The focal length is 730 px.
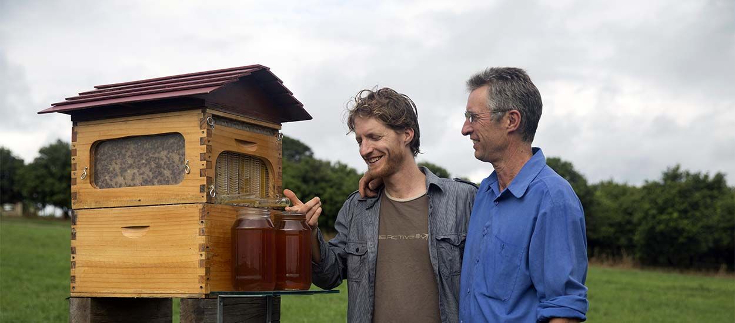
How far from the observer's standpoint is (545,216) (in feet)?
13.7

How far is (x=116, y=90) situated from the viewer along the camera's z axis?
18.3 feet

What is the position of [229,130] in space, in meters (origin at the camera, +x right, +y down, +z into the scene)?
(-0.99, -0.23, 5.27)

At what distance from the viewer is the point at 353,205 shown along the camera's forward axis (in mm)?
5715

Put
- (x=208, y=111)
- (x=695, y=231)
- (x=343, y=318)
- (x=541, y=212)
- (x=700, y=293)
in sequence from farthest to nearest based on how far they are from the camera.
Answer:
(x=695, y=231)
(x=700, y=293)
(x=343, y=318)
(x=208, y=111)
(x=541, y=212)

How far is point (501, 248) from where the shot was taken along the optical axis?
4.38m

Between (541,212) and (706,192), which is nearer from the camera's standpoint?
(541,212)

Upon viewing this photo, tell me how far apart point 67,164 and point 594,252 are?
39.2m

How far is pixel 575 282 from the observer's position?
4.02m

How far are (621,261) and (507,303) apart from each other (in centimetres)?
3944

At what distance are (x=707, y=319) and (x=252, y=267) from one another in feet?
57.6

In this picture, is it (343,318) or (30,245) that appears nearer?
(343,318)

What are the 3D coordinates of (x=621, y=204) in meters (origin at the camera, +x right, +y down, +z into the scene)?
(14.89, 2.50, 43.09)

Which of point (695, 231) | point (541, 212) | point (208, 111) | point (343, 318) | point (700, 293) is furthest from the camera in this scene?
point (695, 231)

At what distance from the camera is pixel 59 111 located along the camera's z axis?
215 inches

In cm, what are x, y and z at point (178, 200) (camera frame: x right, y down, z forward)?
(-129, 27, 500)

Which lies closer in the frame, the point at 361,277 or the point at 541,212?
the point at 541,212

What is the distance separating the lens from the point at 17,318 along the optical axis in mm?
14562

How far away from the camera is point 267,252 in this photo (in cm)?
507

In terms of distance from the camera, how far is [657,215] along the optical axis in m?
38.0

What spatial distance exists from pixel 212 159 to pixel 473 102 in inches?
71.0

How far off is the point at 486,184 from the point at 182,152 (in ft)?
6.92

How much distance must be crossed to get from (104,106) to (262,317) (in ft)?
6.76
